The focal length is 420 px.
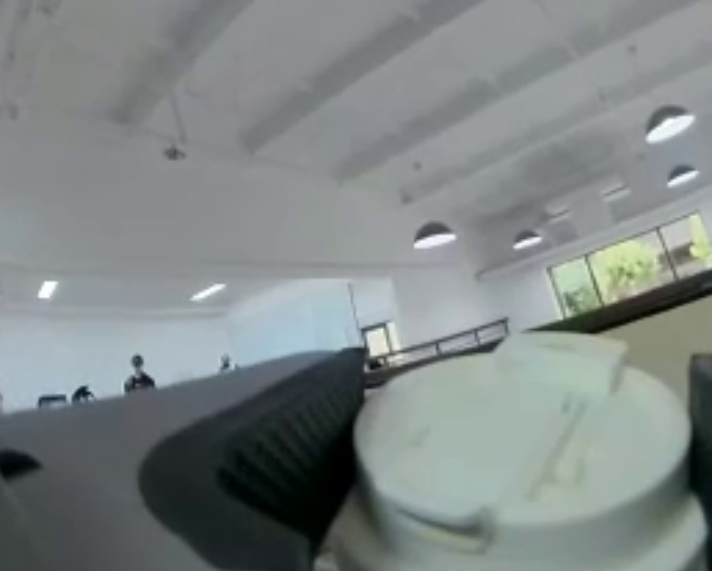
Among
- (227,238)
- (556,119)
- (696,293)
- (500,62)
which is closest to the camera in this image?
(696,293)

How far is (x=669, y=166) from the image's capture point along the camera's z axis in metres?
4.67

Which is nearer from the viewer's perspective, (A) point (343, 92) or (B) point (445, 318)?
(A) point (343, 92)

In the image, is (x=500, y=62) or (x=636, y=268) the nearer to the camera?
(x=500, y=62)

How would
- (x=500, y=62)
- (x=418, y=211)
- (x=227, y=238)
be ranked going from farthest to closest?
(x=418, y=211) → (x=227, y=238) → (x=500, y=62)

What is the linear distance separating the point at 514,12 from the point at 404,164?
8.756 ft

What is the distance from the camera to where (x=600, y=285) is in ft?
17.95

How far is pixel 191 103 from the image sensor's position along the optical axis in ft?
13.05

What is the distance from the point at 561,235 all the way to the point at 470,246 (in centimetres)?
153.7

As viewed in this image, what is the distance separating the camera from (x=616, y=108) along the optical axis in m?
4.09

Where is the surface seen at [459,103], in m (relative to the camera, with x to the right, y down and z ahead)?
(1.073, -2.017, 4.300)

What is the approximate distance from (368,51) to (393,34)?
0.990 feet

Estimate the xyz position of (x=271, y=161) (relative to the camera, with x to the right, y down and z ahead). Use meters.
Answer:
(-1.033, -1.392, 4.994)

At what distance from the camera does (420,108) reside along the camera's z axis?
4.45 m

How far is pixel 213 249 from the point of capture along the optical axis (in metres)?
5.40

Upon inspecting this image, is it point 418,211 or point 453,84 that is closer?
point 453,84

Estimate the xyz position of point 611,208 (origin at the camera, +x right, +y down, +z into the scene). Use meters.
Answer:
(3.684, -0.988, 5.293)

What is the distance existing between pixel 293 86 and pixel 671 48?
423.8cm

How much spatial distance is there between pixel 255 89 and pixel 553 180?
14.570ft

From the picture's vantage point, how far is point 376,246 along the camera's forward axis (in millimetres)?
6499

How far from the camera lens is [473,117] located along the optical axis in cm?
441.1

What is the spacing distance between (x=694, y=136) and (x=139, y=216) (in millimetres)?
7303

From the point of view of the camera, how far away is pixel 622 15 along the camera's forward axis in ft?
9.46
